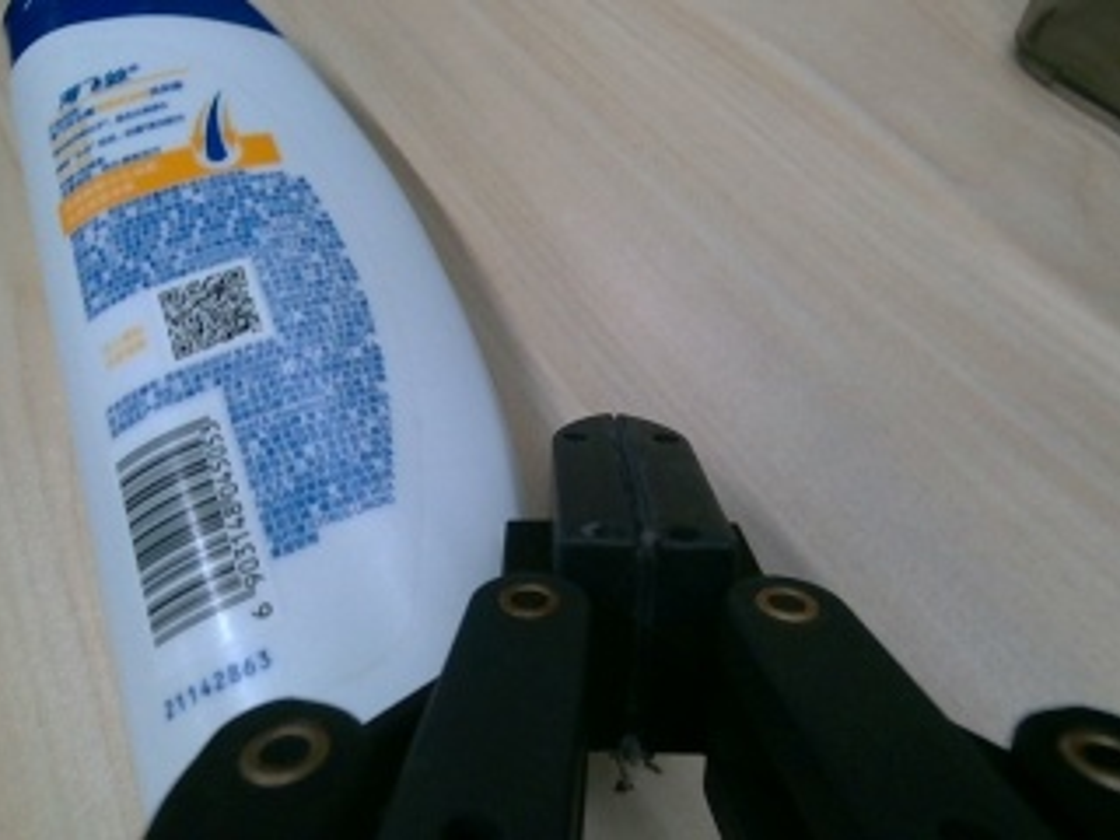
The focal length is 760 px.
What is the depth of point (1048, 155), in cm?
14.2
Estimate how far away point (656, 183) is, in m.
0.150
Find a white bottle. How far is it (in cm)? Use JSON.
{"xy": [295, 446], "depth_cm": 10.7}
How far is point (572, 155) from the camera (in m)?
0.156
